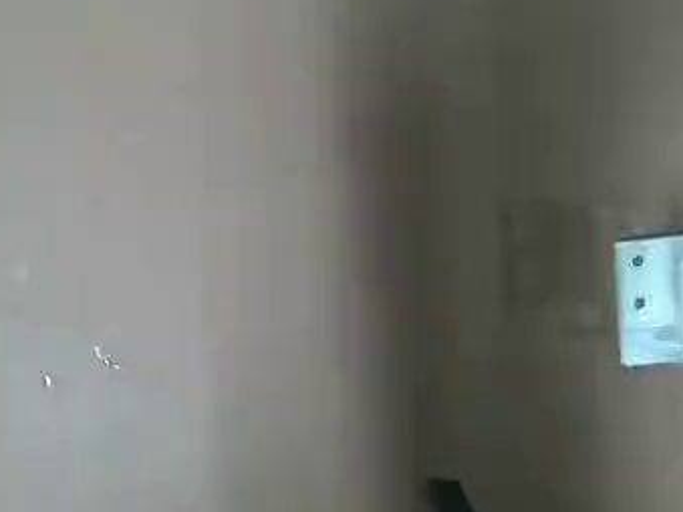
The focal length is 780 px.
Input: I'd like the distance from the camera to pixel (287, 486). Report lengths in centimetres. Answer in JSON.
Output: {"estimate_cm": 63.7}
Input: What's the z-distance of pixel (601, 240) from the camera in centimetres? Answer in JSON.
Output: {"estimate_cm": 64.7}
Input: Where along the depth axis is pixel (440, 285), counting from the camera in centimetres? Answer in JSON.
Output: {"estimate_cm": 63.3}
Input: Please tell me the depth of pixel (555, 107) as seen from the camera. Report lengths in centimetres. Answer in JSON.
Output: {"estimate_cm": 62.7}
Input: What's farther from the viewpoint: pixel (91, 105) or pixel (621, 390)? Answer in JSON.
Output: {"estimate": "pixel (621, 390)"}
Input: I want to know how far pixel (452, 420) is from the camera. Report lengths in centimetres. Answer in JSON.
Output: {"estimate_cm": 64.9}
